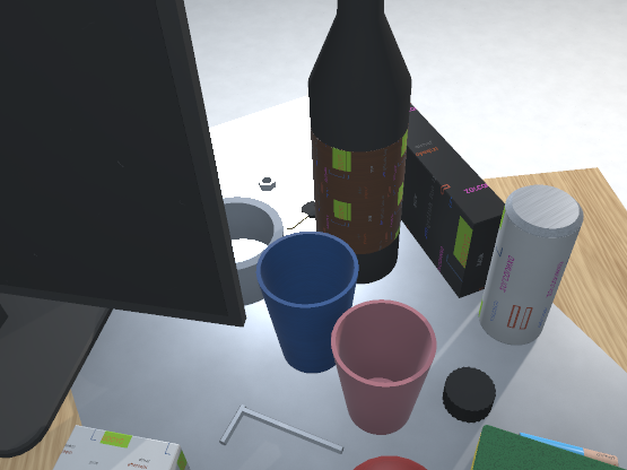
Looking through the camera, the cup at 307,281 is about 50 cm away.
The distance from the camera to the hex key at 278,426 comes out to 46 cm.
Comparing the spot at 252,354 and the spot at 604,145, the smaller distance from the camera belongs to the spot at 252,354.
